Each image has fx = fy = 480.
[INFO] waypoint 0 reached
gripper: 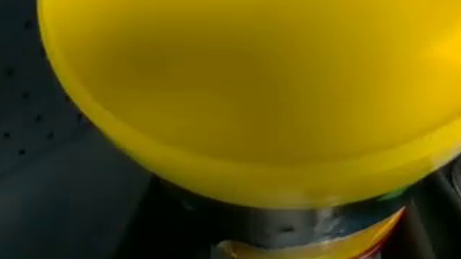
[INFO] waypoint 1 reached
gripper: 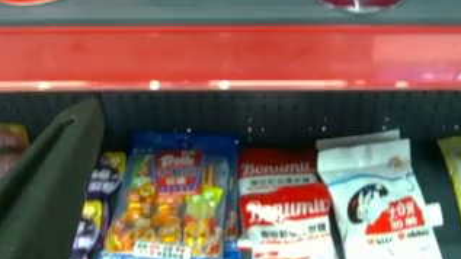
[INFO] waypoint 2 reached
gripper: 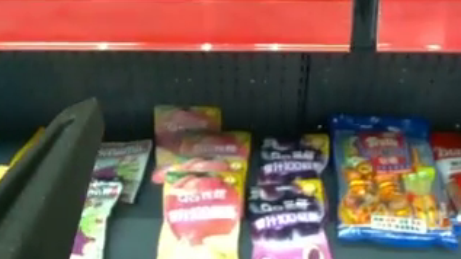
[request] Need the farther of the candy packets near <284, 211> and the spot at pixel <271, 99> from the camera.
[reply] The spot at pixel <271, 99>.
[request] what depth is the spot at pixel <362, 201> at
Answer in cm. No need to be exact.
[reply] Approximately 66 cm.
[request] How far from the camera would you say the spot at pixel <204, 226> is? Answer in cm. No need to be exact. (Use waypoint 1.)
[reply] Approximately 64 cm.
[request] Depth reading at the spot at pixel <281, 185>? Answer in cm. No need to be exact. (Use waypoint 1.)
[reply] Approximately 68 cm.
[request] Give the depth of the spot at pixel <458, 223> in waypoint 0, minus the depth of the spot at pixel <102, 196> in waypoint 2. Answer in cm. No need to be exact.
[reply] -61 cm.
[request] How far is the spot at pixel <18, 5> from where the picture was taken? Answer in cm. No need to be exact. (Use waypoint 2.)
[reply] Approximately 36 cm.
